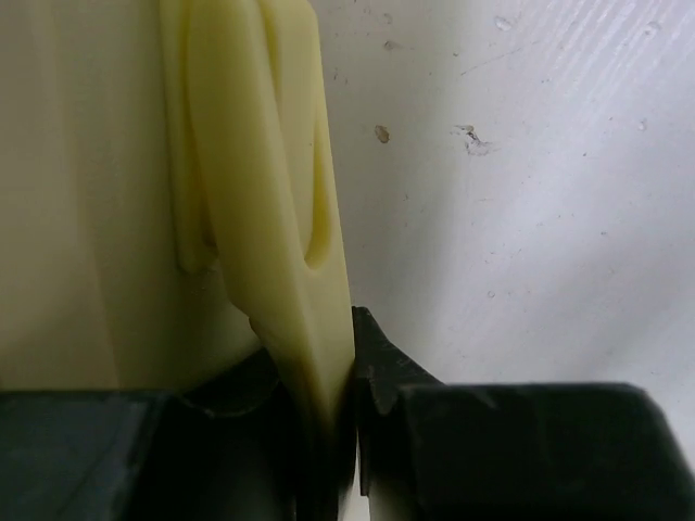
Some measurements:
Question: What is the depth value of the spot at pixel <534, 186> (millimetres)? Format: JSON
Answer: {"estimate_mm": 120}

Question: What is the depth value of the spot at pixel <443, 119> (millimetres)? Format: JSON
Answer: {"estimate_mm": 122}

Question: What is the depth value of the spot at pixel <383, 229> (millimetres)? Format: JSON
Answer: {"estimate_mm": 145}

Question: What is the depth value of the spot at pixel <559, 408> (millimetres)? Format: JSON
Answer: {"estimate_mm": 32}

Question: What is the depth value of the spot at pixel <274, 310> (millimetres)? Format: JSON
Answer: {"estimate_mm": 81}

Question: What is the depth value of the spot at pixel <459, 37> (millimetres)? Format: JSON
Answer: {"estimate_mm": 111}

